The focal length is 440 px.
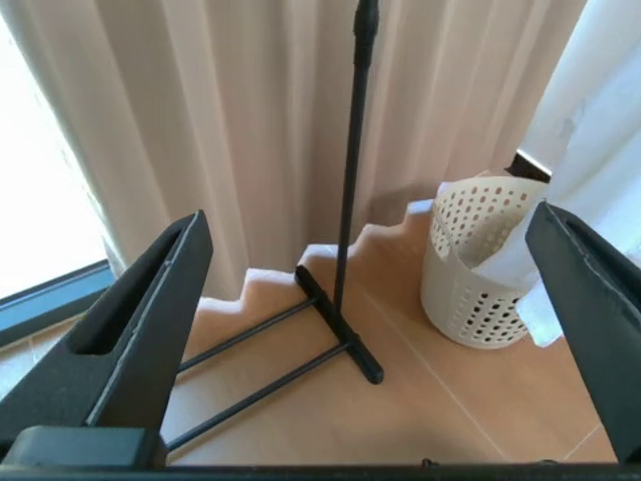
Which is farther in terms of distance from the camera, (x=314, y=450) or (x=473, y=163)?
(x=473, y=163)

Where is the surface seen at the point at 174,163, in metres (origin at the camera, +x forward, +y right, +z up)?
(0.843, -0.278, 0.147)

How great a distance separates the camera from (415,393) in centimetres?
107.6

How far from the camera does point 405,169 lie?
4.073 ft

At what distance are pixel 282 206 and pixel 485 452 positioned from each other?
75.4 centimetres

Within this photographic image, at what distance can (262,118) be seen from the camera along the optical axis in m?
0.886

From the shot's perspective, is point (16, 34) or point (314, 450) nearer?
point (16, 34)

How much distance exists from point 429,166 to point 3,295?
1220 millimetres

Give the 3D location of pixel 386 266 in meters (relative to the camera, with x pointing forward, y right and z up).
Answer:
(1.341, 0.207, -0.081)

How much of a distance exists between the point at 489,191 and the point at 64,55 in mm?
998

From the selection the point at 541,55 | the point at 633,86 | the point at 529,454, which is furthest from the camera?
the point at 541,55

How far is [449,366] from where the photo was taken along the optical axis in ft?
3.698

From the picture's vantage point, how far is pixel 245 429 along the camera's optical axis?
1.008 metres

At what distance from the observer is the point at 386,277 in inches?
51.83

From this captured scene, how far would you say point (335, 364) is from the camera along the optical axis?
1.121 metres

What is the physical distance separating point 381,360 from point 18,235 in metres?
0.935

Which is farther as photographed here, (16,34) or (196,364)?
(196,364)

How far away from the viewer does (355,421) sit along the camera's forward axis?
3.368ft

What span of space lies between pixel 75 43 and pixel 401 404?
0.973 metres

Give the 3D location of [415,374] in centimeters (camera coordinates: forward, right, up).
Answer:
(110.8, 24.8, -34.7)

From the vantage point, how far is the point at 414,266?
1344mm

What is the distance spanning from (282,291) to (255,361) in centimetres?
22.5

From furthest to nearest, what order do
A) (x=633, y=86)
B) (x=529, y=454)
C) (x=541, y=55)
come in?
(x=541, y=55) > (x=529, y=454) > (x=633, y=86)
